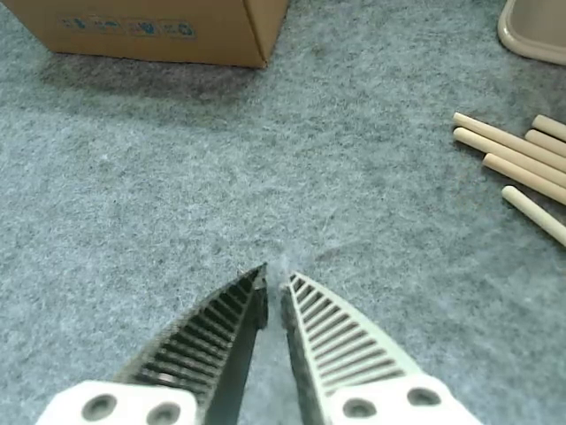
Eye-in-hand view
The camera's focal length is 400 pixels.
How far is the basket @ <535, 45> from me, looking through this camera? A rough figure will do. Say it as you would aloud. Answer: eighteen centimetres
What depth does the camera see the spot at pixel <303, 170> at? A rough figure will do. Say it as you would aloud. Answer: eighteen centimetres
Where along the depth axis is the spot at pixel <286, 187>, counting from the camera? A rough figure will do. Say it as you would aloud. Answer: eighteen centimetres
how far is it the basket @ <535, 45> to the spot at pixel <493, 121>
A rough figure will do. Say it as you would aloud. Answer: four centimetres
